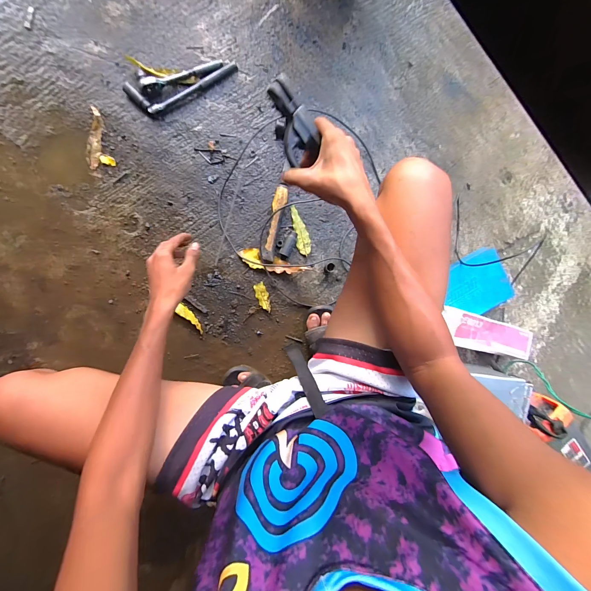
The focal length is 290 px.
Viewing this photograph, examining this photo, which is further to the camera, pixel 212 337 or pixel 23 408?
pixel 212 337

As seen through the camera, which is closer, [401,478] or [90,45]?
[401,478]

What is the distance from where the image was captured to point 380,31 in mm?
739

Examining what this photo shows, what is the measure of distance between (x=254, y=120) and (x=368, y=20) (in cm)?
38.7

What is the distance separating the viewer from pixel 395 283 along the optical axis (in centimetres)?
36.9

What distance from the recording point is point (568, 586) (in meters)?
0.151

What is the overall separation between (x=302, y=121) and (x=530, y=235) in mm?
847

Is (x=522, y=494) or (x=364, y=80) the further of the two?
(x=364, y=80)

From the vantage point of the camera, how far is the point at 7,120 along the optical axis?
62.4 centimetres

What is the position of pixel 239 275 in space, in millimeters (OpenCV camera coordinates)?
(-136, -49, 714)

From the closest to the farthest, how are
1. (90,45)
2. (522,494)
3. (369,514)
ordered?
1. (522,494)
2. (369,514)
3. (90,45)

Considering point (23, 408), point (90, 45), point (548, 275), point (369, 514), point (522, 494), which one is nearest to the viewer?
point (522, 494)

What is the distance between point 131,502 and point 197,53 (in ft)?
2.801

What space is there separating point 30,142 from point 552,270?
140.7cm

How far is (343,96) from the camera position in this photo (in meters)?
0.725

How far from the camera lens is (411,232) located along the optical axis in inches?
15.92

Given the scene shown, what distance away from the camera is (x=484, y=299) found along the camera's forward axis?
76.0 cm

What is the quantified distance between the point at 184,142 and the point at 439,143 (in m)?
0.653

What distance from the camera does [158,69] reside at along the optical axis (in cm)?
65.3

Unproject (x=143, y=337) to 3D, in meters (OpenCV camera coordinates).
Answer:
(-0.218, 0.060, 0.420)

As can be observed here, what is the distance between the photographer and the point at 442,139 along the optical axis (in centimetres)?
78.6

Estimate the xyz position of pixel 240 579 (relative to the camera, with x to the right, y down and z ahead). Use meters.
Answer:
(-0.042, 0.215, 0.221)

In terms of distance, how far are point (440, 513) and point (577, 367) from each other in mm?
1028
